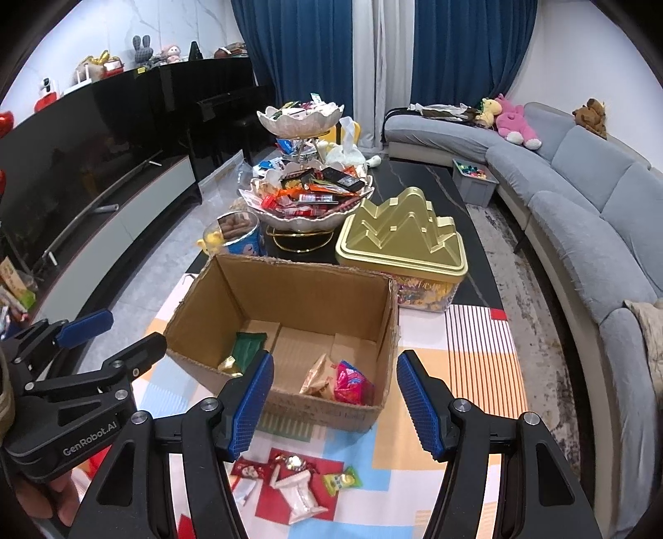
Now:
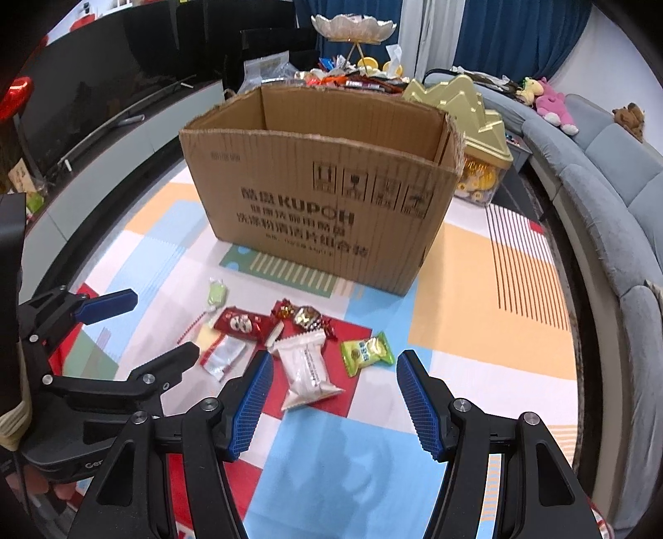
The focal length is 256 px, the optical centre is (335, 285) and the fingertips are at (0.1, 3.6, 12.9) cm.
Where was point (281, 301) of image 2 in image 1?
[276, 452]
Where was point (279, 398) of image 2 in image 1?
[286, 516]
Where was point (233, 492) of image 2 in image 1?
out of view
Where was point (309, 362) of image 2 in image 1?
[301, 497]
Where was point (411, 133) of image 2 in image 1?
[360, 296]
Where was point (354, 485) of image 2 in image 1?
out of view
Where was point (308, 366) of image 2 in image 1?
[301, 499]
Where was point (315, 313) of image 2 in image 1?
[301, 458]
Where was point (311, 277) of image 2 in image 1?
[293, 427]
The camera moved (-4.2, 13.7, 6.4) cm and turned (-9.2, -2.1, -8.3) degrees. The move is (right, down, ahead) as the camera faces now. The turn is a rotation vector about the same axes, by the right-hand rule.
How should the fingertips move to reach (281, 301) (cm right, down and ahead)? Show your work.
Same point in image 1: (276, 452)
Lens distortion: too large to triangulate
Depth by eye ≈ 22.4 cm
Right of the camera = (x - centre x) · depth / focal length = (281 - 335) · 22.4 / 256 = -4.7 cm
Down from the camera = (y - centre y) · depth / focal length = (301 - 285) · 22.4 / 256 = 1.4 cm
From the fingertips = (right, down, depth) - fingertips = (-4.7, 1.4, 22.4) - (0.1, 3.6, 12.9) = (-4.8, -2.2, 9.5) cm
Is that point where the fingertips would close? no
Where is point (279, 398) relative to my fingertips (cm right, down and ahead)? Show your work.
Same point in image 1: (286, 516)
Lens distortion: too large to triangulate
Depth by eye ≈ 19.5 cm
Right of the camera ≈ -4.6 cm
Down from the camera ≈ 9.4 cm
From the fingertips = (right, down, depth) - fingertips = (-4.6, 9.4, 19.5) - (0.1, 3.6, 12.9) = (-4.7, 5.8, 6.6) cm
Is that point where the fingertips would close? no
